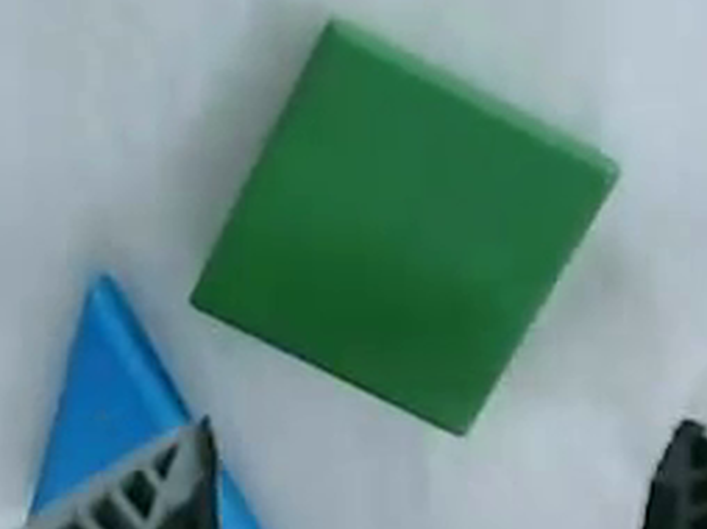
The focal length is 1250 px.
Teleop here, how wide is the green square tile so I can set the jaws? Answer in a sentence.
I'd put it at 3.6 cm.
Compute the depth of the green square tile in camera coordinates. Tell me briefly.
13.8 cm from the camera.
